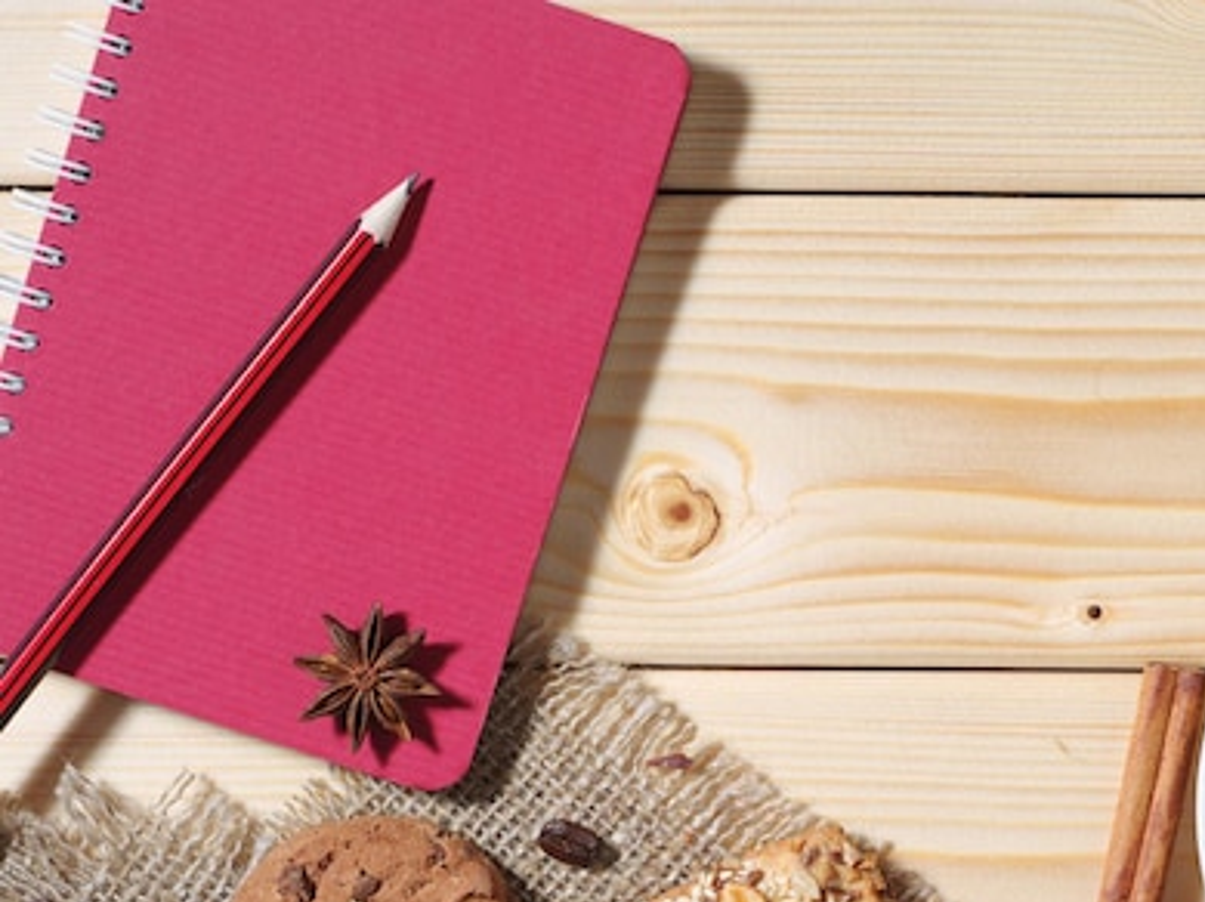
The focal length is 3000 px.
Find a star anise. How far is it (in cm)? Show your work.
Position in the image: (366, 678)
Endpoints: (332, 616), (400, 739)
Size in the image = √((400 − 332)² + (739 − 616)²) = 141 px
Real size ≈ 2.9 cm
Distance from the camera = focal length × real size / size in the image = 3000 × 2.9 / 141 = 61.7 cm
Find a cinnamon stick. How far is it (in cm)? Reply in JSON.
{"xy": [1138, 857], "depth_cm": 63.0}
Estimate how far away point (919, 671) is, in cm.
64.2
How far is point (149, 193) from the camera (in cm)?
63.4
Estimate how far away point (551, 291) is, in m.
0.63
